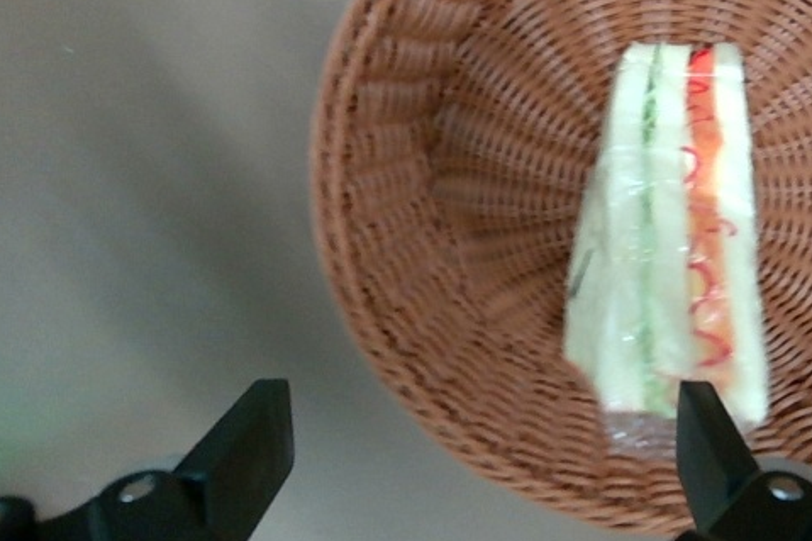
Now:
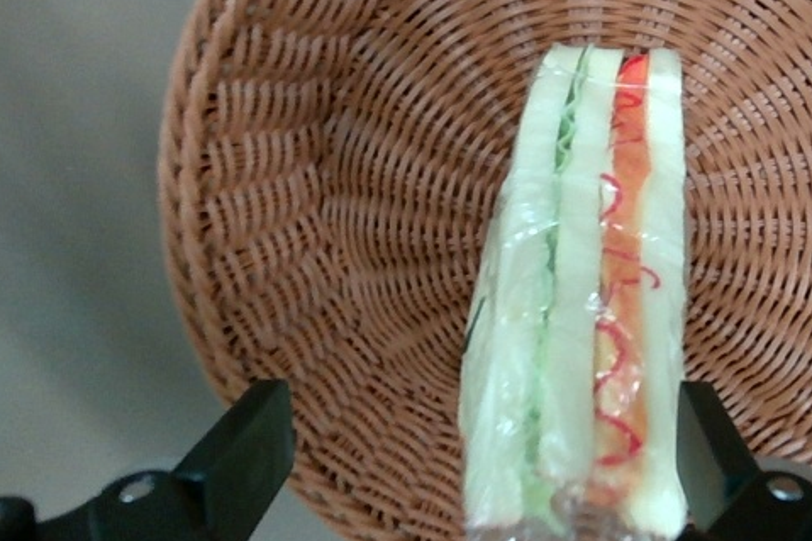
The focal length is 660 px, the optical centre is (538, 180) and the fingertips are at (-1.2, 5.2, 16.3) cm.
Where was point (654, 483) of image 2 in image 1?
[744, 380]
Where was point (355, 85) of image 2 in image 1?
[460, 83]
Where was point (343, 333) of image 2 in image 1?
[451, 295]
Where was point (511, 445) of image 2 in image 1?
[631, 352]
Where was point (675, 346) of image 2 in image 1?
[752, 279]
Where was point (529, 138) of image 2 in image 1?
[620, 120]
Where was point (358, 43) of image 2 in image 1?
[462, 48]
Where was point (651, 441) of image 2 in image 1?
[739, 349]
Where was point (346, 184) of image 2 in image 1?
[454, 167]
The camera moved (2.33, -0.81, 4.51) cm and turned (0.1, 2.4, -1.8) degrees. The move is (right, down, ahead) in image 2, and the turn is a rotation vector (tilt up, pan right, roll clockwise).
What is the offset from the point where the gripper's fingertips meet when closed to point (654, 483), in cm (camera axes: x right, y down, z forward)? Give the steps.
Same point in image 1: (744, 380)
Lens distortion: small
With the camera's turn undone = (744, 380) rotated by (-0.1, -2.4, 1.8) degrees = (708, 385)
Parallax in y = 385 − 483 = -98 px
Pixels from centre = 385 − 180 = 205 px
Depth = (focal length × move down − pixels from centre × move ahead) / parallax = (660 × (-0.81) − 205 × 4.51) / (-98) = (-534.6 − 924.55) / (-98) = -1459.15 / (-98) = 14.9 cm
Right of the camera = (x − centre x) × depth / focal length = (654 − 538) × 14.9 / 660 = 2.6 cm
Down from the camera = (y − centre y) × depth / focal length = (483 − 180) × 14.9 / 660 = 6.8 cm
Offset = (right, down, depth) − fingertips = (2.6, 6.8, 14.9) − (-1.2, 5.2, 16.3) = (3.8, 1.6, -1.4) cm
Is that point where the fingertips would close? maybe
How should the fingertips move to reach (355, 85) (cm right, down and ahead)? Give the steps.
Same point in image 1: (460, 83)
Lens distortion: small
With the camera's turn undone = (460, 83) rotated by (-0.1, -2.4, 1.8) degrees = (435, 81)
Parallax in x = 435 − 355 = 80 px
Pixels from centre = 435 − 538 = -103 px
Depth = (focal length × move right − pixels from centre × move ahead) / parallax = (660 × 2.33 − (-103) × 4.51) / 80 = (1537.8 − (-464.53)) / 80 = 2002.33 / 80 = 25.0 cm
Right of the camera = (x − centre x) × depth / focal length = (355 − 538) × 25.0 / 660 = -6.9 cm
Down from the camera = (y − centre y) × depth / focal length = (85 − 180) × 25.0 / 660 = -3.6 cm
Offset = (right, down, depth) − fingertips = (-6.9, -3.6, 25.0) − (-1.2, 5.2, 16.3) = (-5.7, -8.8, 8.7) cm
Is that point where the fingertips would close? no
